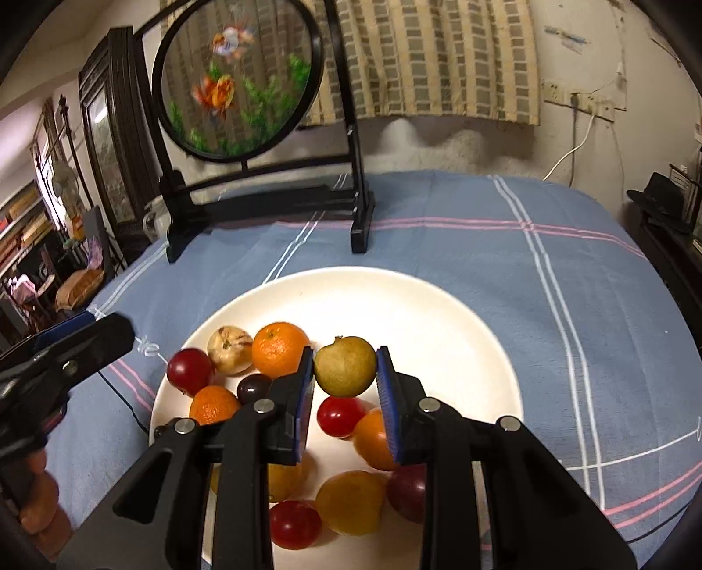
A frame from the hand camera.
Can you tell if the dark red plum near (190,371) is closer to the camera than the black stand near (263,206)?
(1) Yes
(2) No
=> 1
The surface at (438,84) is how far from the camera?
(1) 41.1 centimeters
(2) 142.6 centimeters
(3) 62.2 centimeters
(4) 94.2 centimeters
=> 3
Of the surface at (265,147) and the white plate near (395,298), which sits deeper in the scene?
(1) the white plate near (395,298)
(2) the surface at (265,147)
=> 2
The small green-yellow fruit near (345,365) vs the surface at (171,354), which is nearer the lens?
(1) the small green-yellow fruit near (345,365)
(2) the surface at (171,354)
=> 1
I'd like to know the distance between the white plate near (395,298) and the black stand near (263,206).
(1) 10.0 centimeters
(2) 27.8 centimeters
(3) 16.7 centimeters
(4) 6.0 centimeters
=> 2
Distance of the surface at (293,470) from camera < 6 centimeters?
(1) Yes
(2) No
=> 2
